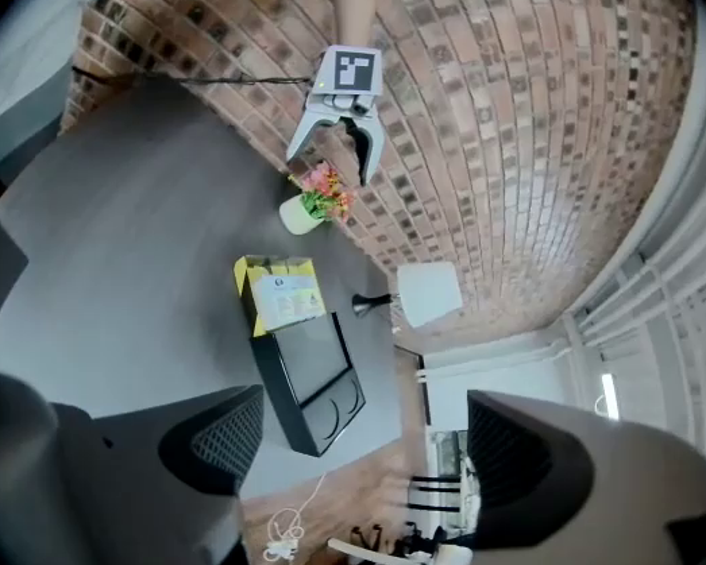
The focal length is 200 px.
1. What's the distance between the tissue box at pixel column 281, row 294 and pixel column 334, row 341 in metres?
0.19 m
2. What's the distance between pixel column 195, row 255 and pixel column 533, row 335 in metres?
3.91 m
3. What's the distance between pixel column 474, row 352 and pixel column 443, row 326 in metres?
1.57 m
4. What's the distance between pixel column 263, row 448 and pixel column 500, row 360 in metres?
3.44 m
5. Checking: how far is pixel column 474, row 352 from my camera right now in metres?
Maybe 2.97 m.
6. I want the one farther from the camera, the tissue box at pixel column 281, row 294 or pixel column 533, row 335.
Pixel column 533, row 335 is more distant.
